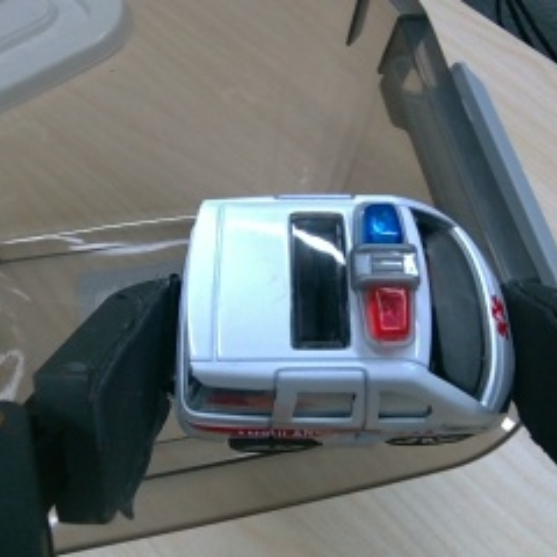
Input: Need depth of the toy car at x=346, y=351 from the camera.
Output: 8.0 centimetres
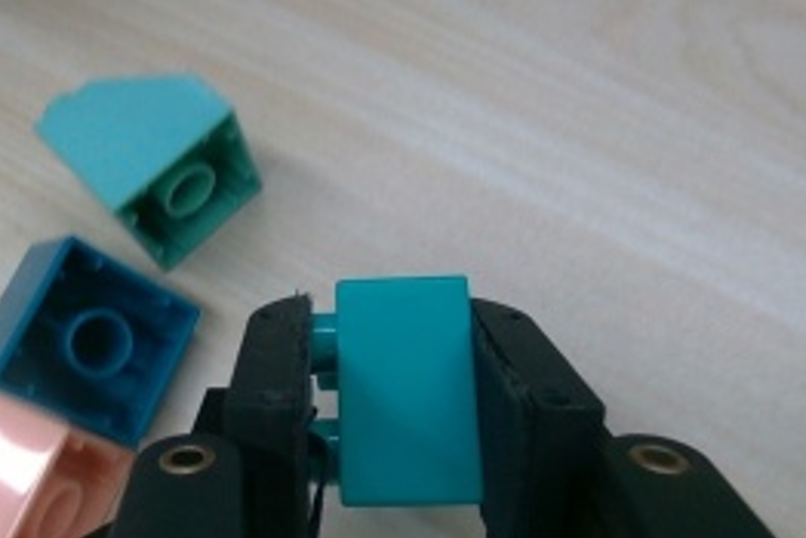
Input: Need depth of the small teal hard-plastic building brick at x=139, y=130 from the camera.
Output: 13.4 centimetres
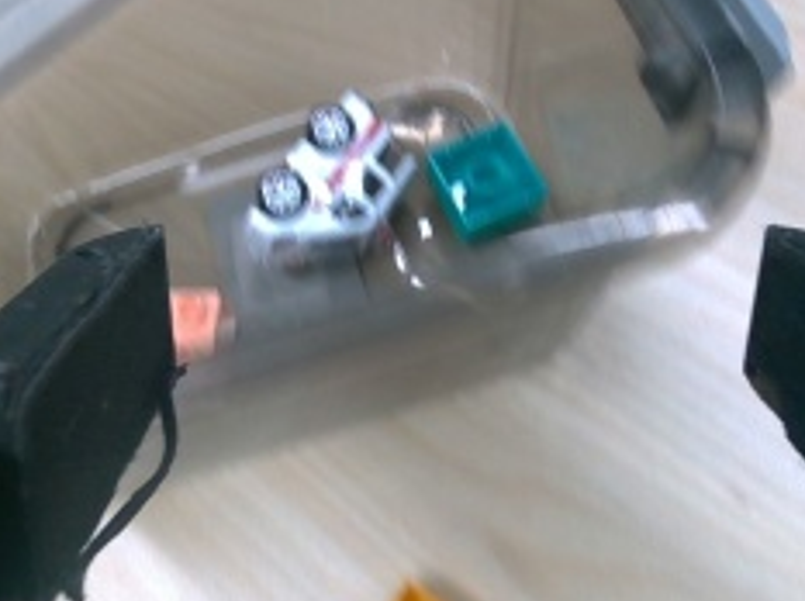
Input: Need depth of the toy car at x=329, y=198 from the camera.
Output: 24.9 centimetres
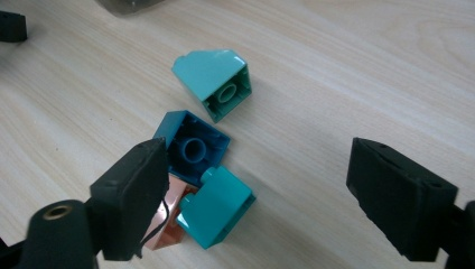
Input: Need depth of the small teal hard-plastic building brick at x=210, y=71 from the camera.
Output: 12.9 centimetres
